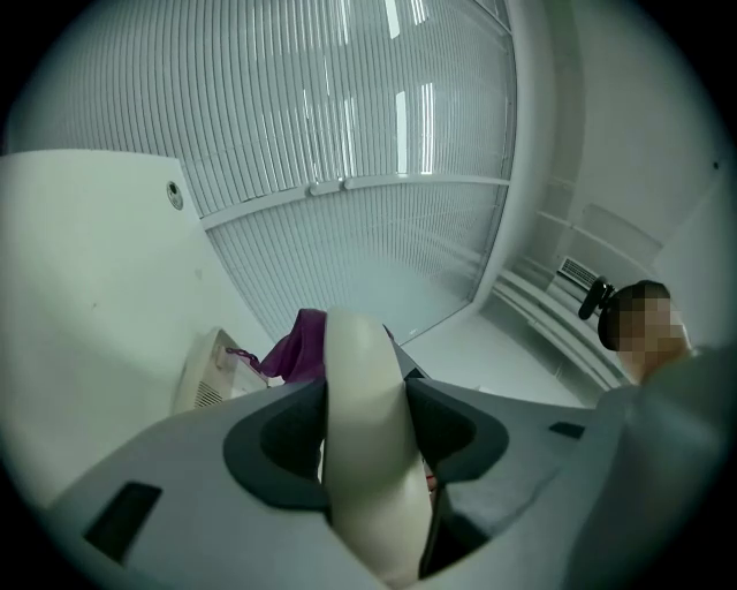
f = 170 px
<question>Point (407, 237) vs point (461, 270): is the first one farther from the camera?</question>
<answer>nope</answer>
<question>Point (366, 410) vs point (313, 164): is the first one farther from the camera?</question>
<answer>nope</answer>
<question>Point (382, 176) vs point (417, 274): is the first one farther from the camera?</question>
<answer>nope</answer>
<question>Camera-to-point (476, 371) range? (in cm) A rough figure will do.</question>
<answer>Looks like 136 centimetres.</answer>
